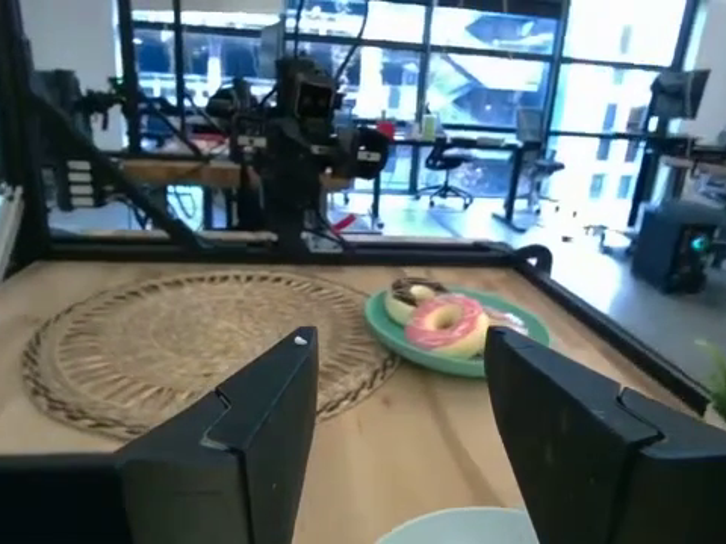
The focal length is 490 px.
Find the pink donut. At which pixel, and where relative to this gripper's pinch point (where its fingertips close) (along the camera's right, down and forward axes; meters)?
[446,321], offset (0.074, 0.032, 0.394)

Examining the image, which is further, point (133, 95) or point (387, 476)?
point (133, 95)

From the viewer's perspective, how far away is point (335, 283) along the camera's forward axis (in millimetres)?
685

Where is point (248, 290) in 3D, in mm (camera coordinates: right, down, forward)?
(-147, 24, 638)

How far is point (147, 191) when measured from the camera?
71.9cm

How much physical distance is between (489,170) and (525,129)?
18.13 inches

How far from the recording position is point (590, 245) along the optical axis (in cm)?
394.2

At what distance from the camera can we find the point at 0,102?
0.624m

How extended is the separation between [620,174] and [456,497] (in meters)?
4.680

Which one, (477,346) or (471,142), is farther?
(471,142)

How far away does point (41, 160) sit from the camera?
66.9cm

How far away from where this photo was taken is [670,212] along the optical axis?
3035 mm

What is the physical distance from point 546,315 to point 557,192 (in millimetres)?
4159

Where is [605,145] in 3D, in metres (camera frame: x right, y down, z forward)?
(2.120, -1.103, 4.268)

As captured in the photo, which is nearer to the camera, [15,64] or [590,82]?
[15,64]

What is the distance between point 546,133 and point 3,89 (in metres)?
4.336

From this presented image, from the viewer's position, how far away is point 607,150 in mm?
4275

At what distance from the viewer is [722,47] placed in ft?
11.910
